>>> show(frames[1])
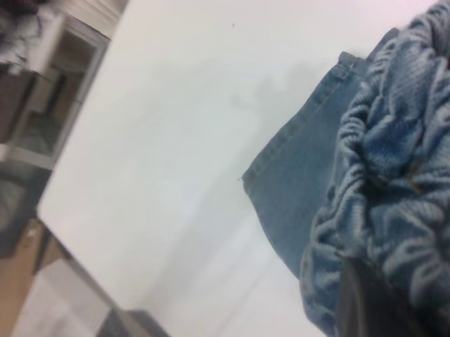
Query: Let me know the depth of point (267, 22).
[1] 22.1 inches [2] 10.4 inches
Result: [1] 22.1 inches
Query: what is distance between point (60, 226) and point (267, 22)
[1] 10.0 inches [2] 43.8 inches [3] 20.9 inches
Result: [3] 20.9 inches
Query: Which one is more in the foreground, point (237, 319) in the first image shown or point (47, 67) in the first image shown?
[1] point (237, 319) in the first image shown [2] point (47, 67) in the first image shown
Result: [1] point (237, 319) in the first image shown
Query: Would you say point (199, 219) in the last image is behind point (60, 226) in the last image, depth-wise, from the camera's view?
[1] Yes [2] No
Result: [2] No
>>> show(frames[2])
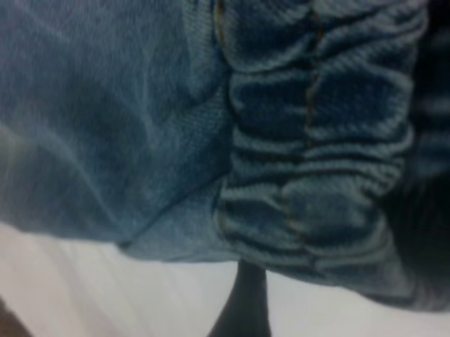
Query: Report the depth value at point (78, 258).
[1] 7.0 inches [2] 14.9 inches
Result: [2] 14.9 inches
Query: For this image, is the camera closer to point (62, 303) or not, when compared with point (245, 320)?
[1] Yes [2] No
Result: [2] No
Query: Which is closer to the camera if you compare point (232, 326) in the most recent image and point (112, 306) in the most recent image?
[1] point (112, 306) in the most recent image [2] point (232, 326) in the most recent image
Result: [2] point (232, 326) in the most recent image
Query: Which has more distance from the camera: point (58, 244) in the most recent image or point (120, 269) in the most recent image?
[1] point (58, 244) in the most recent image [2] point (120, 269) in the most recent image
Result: [1] point (58, 244) in the most recent image
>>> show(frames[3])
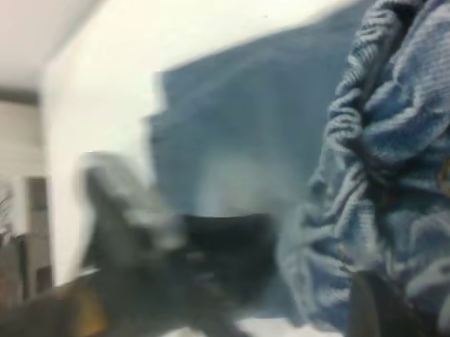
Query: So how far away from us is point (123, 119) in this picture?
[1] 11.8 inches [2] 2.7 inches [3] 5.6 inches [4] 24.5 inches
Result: [4] 24.5 inches
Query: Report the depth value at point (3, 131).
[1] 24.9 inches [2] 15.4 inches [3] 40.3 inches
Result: [3] 40.3 inches
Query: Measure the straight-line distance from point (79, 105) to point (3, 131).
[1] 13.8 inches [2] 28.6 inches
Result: [1] 13.8 inches
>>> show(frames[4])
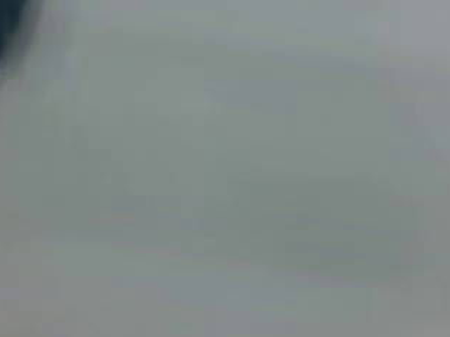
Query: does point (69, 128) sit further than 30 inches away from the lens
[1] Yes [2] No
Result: [2] No
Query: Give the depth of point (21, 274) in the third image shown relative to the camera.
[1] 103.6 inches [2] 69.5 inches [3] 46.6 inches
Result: [2] 69.5 inches
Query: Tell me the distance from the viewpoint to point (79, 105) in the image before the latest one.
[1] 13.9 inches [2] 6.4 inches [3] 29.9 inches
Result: [3] 29.9 inches
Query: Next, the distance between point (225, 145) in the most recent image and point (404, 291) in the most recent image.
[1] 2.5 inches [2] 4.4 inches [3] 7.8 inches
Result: [2] 4.4 inches
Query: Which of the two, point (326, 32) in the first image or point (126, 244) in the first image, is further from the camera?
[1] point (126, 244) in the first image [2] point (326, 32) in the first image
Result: [1] point (126, 244) in the first image
